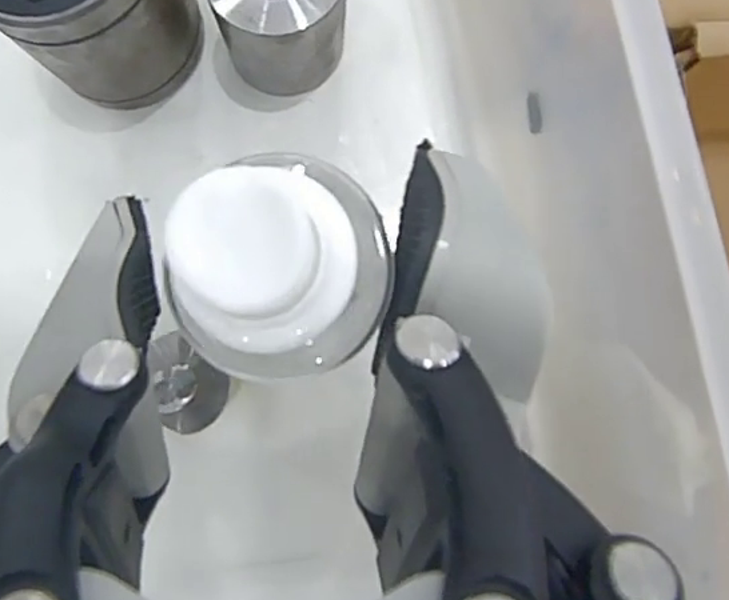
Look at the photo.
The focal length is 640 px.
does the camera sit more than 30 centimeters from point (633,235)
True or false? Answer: false
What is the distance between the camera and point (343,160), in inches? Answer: 8.0 inches or so.
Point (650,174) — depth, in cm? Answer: I'd estimate 11.1 centimeters.
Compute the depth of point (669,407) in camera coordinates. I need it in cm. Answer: 12.4 centimeters or so.
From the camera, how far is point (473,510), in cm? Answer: 7.6 centimeters or so.
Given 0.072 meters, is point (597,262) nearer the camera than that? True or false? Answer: false
